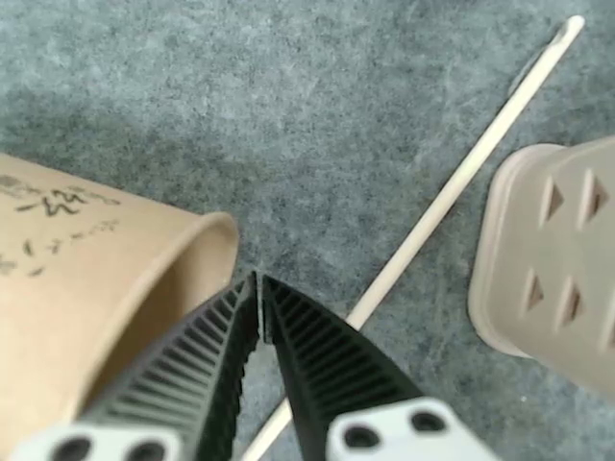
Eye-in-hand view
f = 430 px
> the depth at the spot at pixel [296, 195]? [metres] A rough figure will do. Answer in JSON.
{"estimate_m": 0.15}
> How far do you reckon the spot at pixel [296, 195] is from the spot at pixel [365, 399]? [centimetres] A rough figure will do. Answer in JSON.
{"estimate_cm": 8}
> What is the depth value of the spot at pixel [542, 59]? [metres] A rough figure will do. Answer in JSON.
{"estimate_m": 0.15}
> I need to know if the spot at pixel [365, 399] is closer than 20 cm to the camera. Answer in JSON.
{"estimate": true}
